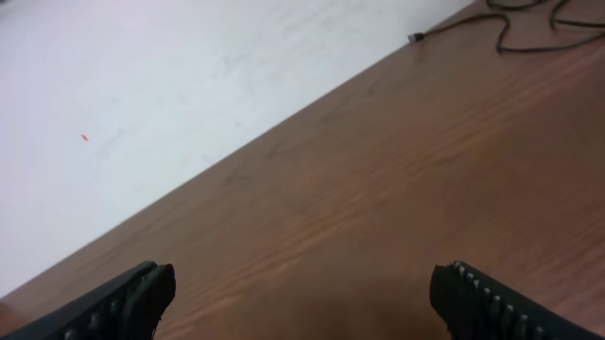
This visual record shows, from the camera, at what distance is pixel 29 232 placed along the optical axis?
56.4cm

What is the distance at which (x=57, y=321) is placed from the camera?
60 millimetres

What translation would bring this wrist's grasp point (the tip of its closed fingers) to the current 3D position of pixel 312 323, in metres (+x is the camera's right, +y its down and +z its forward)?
(0.007, 0.095, 0.161)

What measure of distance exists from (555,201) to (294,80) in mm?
460

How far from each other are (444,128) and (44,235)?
713 millimetres

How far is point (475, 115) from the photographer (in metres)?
0.36

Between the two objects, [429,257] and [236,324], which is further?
[236,324]

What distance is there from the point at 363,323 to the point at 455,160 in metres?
0.19

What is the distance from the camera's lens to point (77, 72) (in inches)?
19.13

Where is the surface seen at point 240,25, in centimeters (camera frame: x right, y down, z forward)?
(-11.1, -24.9, 52.7)

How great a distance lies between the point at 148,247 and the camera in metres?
0.48

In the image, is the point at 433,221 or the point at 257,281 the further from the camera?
the point at 257,281

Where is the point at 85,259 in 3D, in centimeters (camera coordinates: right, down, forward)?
(-40.2, 16.3, 55.6)

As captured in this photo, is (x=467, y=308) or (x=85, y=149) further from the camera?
(x=85, y=149)

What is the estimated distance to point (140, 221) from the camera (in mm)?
574

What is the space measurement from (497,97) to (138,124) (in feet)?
1.82

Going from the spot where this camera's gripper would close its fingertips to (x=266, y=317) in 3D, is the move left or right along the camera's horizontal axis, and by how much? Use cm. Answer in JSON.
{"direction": "left", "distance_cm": 3.5}

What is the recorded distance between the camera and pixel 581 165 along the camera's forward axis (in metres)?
0.25

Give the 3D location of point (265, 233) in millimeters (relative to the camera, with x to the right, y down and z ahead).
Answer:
(-49, 77, 376)

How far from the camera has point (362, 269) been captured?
27.4 centimetres

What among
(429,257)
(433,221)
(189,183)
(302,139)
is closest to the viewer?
(429,257)

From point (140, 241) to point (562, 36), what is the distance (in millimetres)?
691

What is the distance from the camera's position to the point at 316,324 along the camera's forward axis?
0.832 ft

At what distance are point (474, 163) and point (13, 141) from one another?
677 mm

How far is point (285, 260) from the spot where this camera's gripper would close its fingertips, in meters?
0.24

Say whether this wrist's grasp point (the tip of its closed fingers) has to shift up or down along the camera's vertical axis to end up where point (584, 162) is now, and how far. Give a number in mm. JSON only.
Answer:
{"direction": "up", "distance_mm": 40}

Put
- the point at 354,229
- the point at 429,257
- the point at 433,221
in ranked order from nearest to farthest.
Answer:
the point at 429,257, the point at 433,221, the point at 354,229
